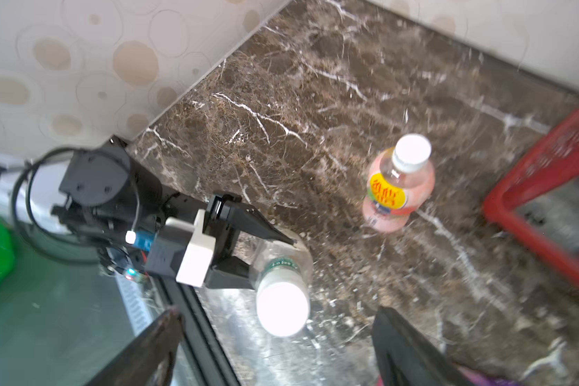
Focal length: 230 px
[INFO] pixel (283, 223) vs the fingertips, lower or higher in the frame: higher
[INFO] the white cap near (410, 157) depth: 21.7 centimeters
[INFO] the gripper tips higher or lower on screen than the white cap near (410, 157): lower
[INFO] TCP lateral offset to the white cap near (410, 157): right: 12.1 centimeters
